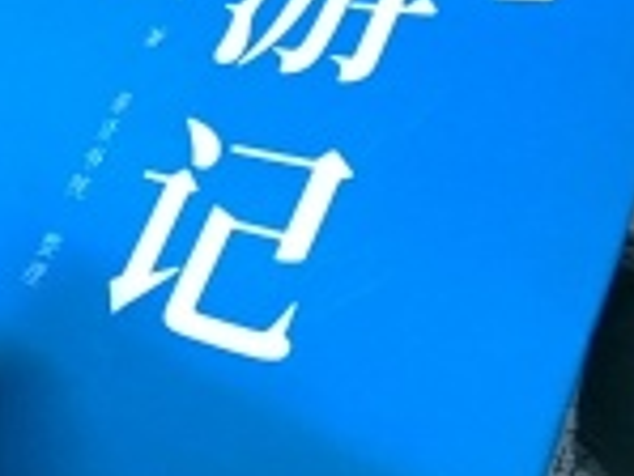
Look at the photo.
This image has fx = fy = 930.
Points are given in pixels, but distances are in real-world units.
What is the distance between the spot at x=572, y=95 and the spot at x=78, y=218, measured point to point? 4.7cm
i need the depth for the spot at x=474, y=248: 7.5cm
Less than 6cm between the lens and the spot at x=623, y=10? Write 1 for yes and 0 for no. 0
